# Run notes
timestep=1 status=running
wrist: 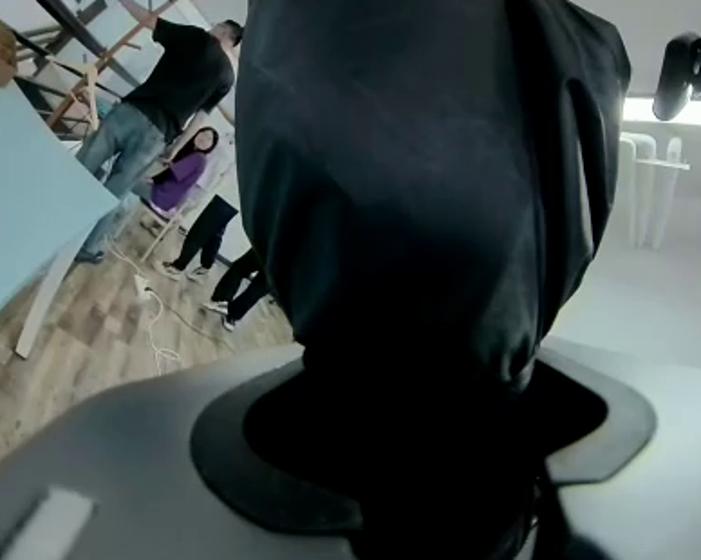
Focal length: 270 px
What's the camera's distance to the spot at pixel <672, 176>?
About 0.97 m.

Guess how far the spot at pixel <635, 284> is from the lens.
About 1.65 m.

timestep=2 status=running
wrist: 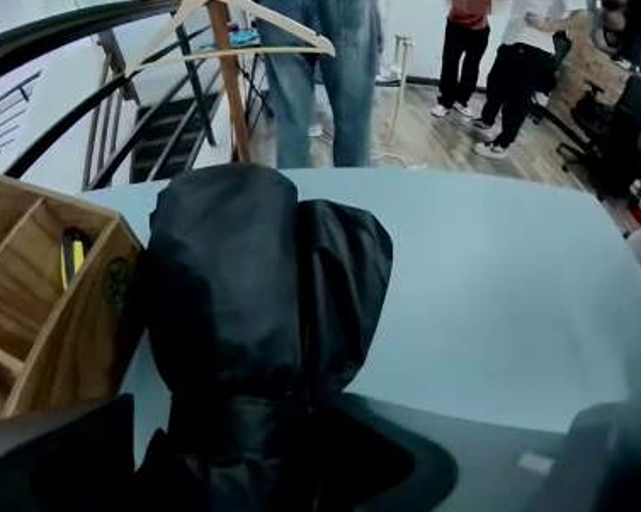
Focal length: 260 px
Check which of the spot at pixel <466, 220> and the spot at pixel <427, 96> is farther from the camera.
The spot at pixel <427, 96>.

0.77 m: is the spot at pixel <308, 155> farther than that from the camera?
Yes.

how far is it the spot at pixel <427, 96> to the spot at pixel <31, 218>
About 3.06 m.

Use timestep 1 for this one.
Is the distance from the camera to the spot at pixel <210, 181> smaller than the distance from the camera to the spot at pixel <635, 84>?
No.

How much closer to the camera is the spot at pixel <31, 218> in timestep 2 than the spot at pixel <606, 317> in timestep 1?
1.63 m.

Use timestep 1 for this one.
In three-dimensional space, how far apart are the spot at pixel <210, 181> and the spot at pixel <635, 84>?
About 4.28 m.

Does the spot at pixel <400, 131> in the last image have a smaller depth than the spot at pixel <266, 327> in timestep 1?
Yes.

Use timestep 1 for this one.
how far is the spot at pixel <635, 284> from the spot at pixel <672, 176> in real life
About 1.09 m.

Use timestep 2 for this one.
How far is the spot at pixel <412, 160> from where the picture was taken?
About 1.82 m.

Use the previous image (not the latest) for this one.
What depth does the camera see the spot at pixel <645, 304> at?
About 1.54 m.

